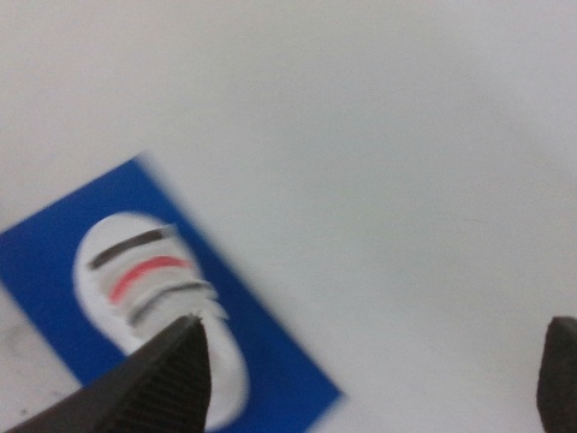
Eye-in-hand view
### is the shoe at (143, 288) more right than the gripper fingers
no

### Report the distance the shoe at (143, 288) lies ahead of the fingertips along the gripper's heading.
approx. 14.0 centimetres

